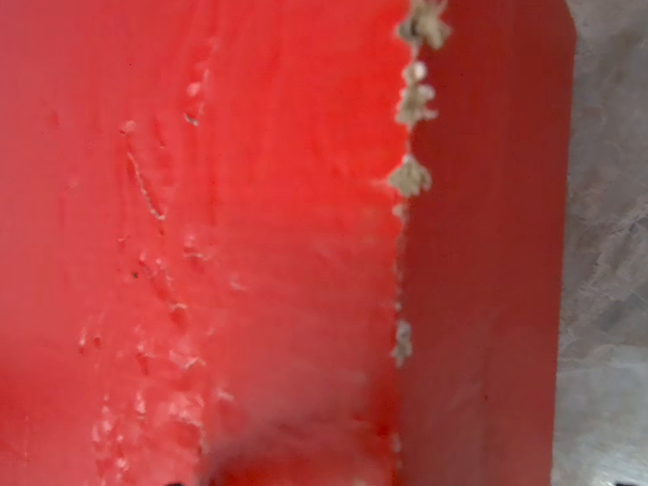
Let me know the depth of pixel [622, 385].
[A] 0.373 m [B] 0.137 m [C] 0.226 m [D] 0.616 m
B
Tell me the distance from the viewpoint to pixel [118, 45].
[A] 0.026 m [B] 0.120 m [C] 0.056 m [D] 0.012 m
B
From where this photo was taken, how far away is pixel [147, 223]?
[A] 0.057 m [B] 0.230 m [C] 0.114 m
C
